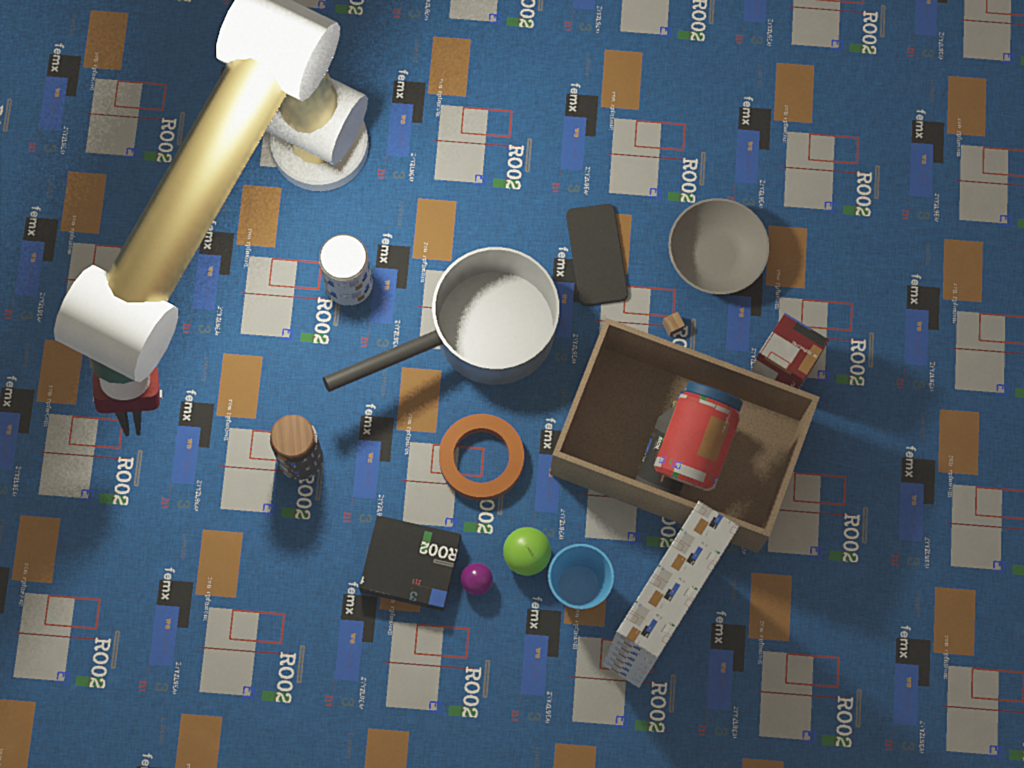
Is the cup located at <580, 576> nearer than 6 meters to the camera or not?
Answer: Yes
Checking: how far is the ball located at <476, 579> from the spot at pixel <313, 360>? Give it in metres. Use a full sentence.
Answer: Measured in 3D, the distance from the ball located at <476, 579> to the spot at pixel <313, 360> is 0.4 meters.
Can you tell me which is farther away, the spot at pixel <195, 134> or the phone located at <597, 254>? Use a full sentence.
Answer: Between the phone located at <597, 254> and the spot at pixel <195, 134>, the one that lies farther from the camera is the phone located at <597, 254>.
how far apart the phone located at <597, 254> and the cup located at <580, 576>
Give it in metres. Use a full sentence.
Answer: In the real scene, the phone located at <597, 254> and the cup located at <580, 576> are separated by 0.5 meters, point to point.
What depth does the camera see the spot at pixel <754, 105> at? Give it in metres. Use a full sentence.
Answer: The z-distance from the camera to the spot at pixel <754, 105> is 3.0 meters.
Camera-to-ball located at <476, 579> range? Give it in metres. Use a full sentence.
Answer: The ball located at <476, 579> has a depth from the camera of 2.8 meters.
